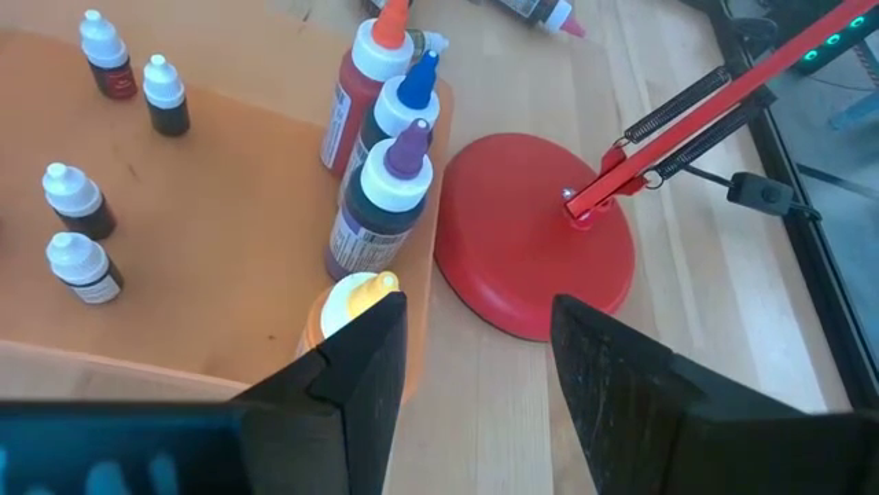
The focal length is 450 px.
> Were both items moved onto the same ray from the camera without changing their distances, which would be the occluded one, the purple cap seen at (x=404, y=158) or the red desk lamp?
the red desk lamp
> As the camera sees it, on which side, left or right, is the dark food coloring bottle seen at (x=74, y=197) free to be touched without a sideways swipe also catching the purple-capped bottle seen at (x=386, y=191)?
left
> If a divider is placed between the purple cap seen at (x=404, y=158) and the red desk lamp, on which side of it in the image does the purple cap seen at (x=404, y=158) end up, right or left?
left
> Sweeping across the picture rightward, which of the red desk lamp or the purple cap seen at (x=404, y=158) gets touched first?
the purple cap
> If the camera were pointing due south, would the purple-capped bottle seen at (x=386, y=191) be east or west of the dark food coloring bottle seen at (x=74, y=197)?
west
